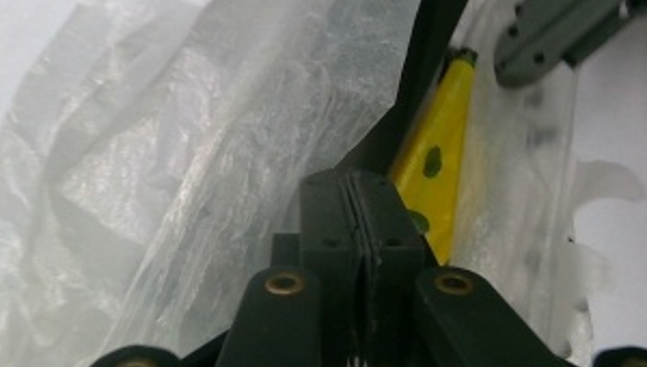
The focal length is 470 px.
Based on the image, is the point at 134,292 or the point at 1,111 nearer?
the point at 134,292

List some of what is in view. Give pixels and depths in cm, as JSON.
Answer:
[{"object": "yellow pack", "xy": [438, 150], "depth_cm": 17.3}]

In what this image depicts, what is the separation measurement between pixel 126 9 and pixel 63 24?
1.19 inches

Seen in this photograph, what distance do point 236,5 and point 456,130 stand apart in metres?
0.126

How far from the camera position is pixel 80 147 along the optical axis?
0.190 m

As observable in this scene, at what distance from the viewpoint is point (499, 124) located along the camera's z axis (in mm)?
217

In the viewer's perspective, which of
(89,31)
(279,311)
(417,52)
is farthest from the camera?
(89,31)

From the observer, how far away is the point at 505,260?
191 mm

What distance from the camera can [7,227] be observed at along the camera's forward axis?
17.3 centimetres

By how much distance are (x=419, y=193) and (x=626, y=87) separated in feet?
0.478

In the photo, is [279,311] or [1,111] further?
[1,111]

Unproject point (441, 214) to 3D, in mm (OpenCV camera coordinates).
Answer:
(42, 11, 172)

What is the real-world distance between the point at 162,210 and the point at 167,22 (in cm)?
10.2

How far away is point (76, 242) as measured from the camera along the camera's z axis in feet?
0.564

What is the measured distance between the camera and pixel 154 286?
0.160 m

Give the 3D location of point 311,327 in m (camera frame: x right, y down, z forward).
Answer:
(-0.002, 0.019, 0.063)

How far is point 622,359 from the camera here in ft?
0.198

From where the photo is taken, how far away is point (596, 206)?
0.208 m
